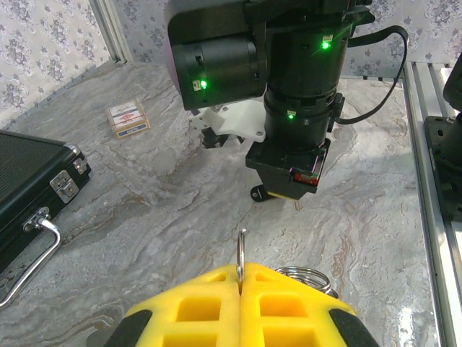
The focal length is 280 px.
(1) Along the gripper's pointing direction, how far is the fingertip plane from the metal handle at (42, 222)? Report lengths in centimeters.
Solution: About 20.4 cm.
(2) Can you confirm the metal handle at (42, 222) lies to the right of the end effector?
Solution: No.
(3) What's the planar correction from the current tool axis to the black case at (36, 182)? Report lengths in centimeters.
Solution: Left 23.9 cm, then down 8.1 cm.
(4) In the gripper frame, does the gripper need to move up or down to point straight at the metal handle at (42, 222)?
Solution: Down.
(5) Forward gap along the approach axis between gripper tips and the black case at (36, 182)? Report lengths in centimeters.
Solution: About 22.5 cm.
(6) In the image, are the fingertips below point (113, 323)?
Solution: No.
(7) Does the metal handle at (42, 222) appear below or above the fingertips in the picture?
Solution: Above.
